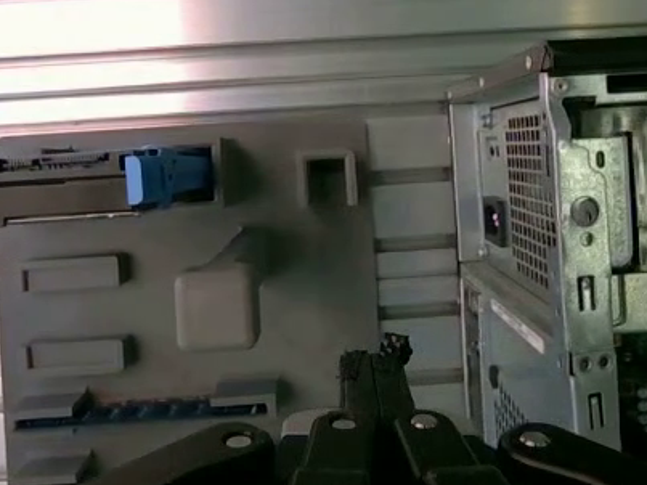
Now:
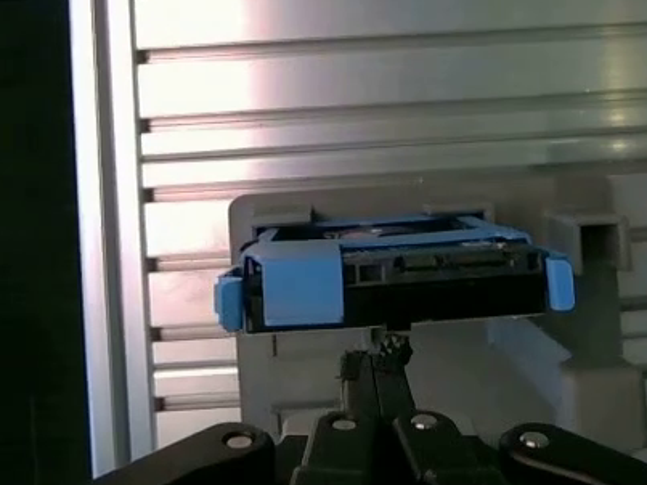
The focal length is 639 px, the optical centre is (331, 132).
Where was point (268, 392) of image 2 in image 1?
[26, 329]
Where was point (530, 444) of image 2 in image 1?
on the gripper
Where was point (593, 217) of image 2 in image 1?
[321, 151]
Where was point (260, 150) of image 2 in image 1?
[33, 93]
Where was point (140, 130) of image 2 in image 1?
out of view
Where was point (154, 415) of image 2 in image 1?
out of view
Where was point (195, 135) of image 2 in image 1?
out of view
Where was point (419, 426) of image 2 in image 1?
on the gripper
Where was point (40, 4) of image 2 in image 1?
out of view
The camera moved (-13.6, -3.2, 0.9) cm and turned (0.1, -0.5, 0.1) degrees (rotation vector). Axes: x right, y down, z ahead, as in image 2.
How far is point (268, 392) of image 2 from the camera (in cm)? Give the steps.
Match in image 1: (26, 329)
Lens distortion: small
Corrected for the turn = (26, 329) rotated by (-0.1, 0.5, -0.1) degrees = (33, 330)
Parallax in x = 33 - 268 = -235 px
Pixels from centre = 33 - 331 = -298 px
Depth = (focal length × move right - pixels from centre × move ahead) / parallax = (639 × (-13.6) - (-298) × 0.9) / (-235) = (-8690.4 - (-268.2)) / (-235) = -8422.2 / (-235) = 35.8 cm
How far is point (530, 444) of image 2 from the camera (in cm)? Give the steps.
Match in image 1: it moves with the camera, so can't triangulate
Depth ≈ 11.1 cm
